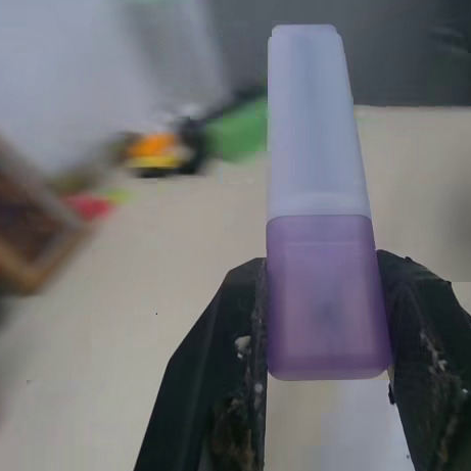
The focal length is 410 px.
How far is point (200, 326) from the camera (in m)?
0.071
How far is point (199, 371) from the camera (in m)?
0.062
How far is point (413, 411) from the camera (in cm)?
7.4
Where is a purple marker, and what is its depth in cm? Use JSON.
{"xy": [327, 330], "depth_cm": 8.5}
